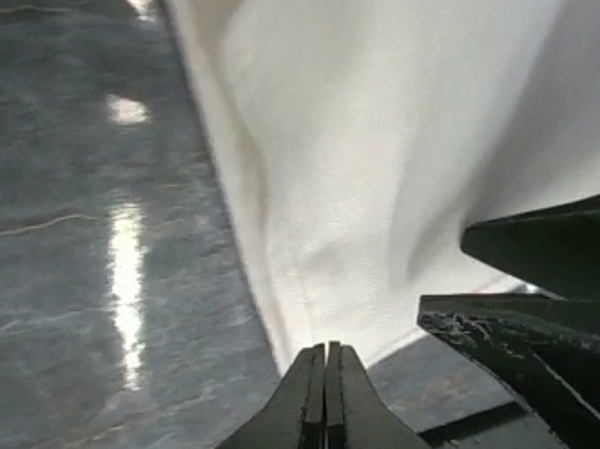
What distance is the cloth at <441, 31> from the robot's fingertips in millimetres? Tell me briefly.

About 89 millimeters.

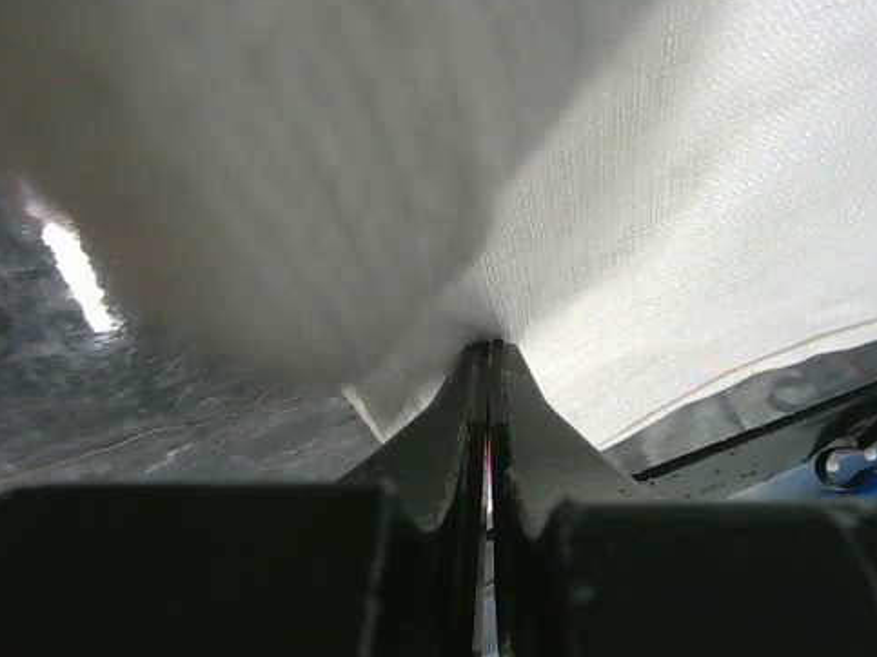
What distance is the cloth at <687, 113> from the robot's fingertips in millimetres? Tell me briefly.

About 65 millimeters.

